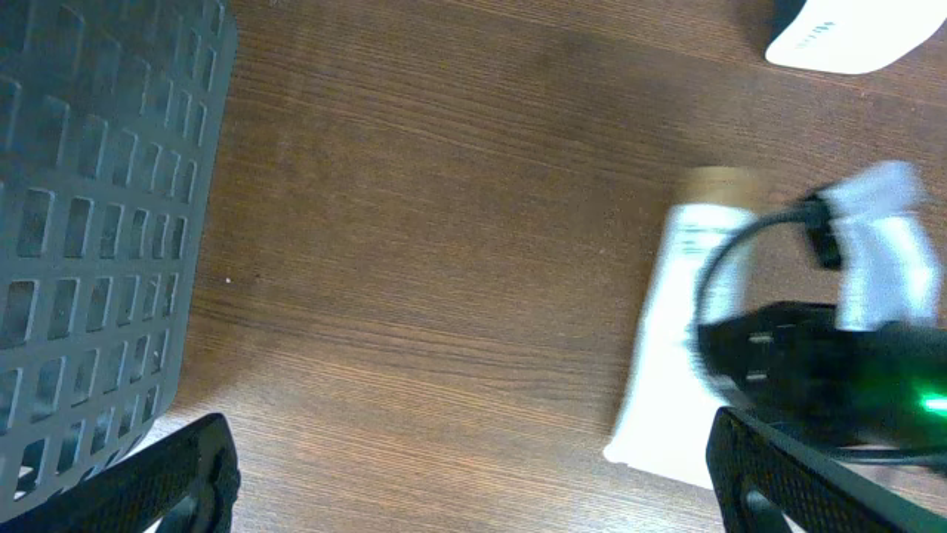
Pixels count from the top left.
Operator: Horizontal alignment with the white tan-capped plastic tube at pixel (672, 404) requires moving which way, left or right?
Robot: With respect to the fingers, the white tan-capped plastic tube at pixel (672, 404) is located on the right.
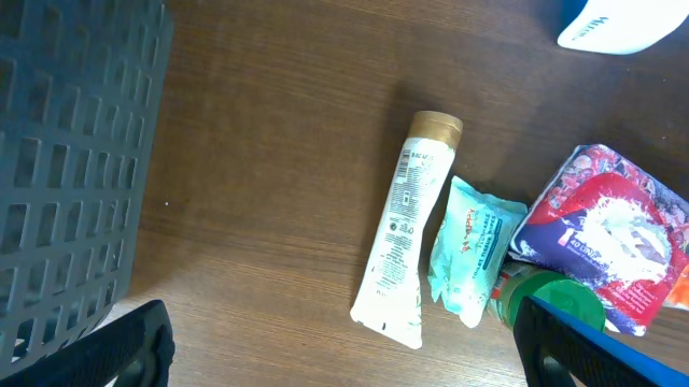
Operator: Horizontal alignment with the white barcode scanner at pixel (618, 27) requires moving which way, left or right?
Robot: With respect to the fingers, the white barcode scanner at pixel (618, 27) is located on the right.
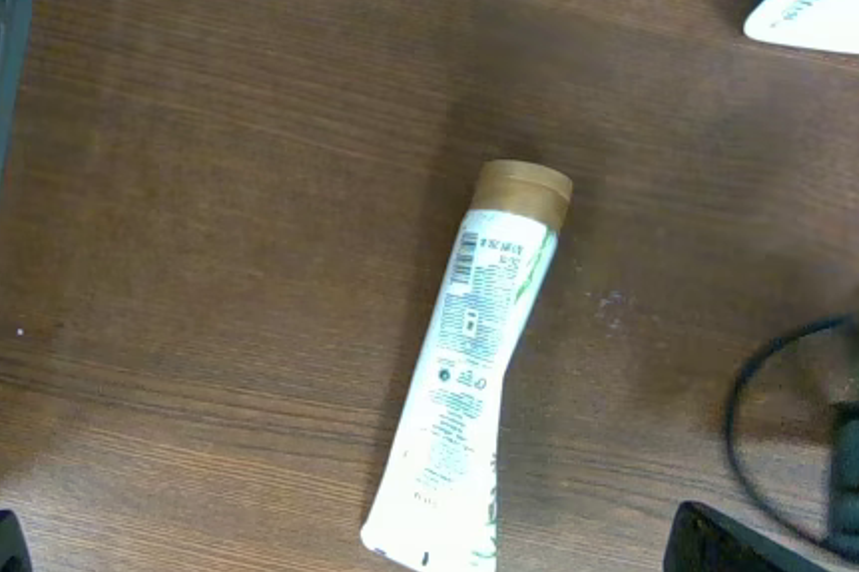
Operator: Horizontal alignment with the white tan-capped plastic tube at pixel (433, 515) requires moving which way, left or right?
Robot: With respect to the fingers, the white tan-capped plastic tube at pixel (433, 515) is located on the right.
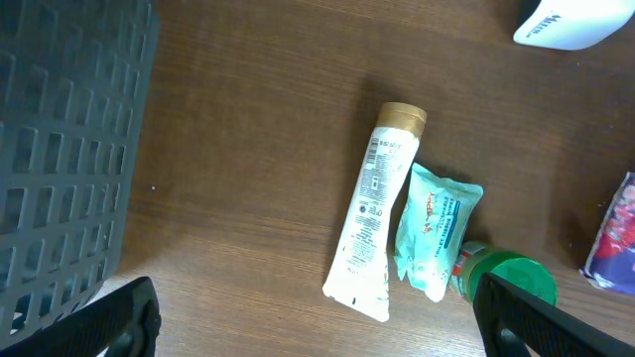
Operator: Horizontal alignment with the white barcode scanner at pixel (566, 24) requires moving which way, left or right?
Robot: With respect to the fingers, the white barcode scanner at pixel (566, 24) is located on the right.
